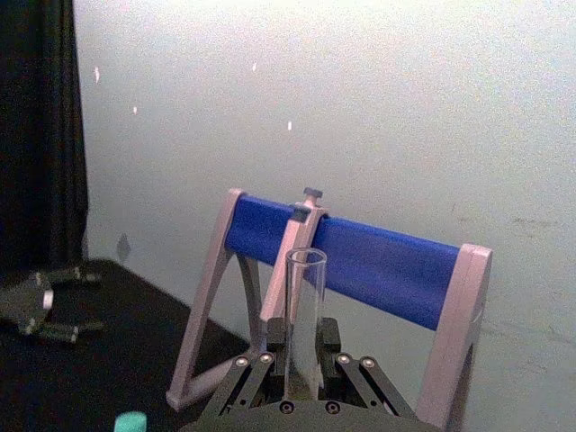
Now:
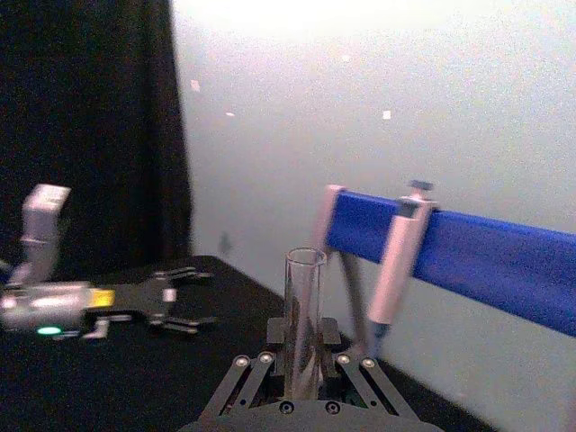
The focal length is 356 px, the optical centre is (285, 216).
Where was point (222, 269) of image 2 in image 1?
[115, 272]
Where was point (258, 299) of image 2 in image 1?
[157, 305]
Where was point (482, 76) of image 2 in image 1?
[369, 99]
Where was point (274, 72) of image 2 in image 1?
[182, 73]
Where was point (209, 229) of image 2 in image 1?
[106, 231]
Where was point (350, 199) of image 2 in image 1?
[248, 203]
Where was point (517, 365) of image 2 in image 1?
[392, 357]
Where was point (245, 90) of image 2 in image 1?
[151, 88]
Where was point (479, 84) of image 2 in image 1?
[366, 105]
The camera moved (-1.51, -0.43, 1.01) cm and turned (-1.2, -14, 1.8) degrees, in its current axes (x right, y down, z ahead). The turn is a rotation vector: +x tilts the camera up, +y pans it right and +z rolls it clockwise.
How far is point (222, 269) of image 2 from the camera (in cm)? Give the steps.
In image 1: (115, 272)
Lens distortion: small
With the camera's turn undone = (115, 272) rotated by (1.2, 14, -1.8) degrees = (214, 264)
Disparity in x = 214 - 222 = -8 px, too small to triangulate
Depth ~ 87.7 cm
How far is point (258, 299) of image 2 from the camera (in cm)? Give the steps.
In image 1: (157, 305)
Lens distortion: small
With the camera's turn undone = (157, 305) rotated by (1.2, 14, -1.8) degrees = (252, 295)
Disparity in x = 252 - 258 = -6 px, too small to triangulate
Depth ~ 72.7 cm
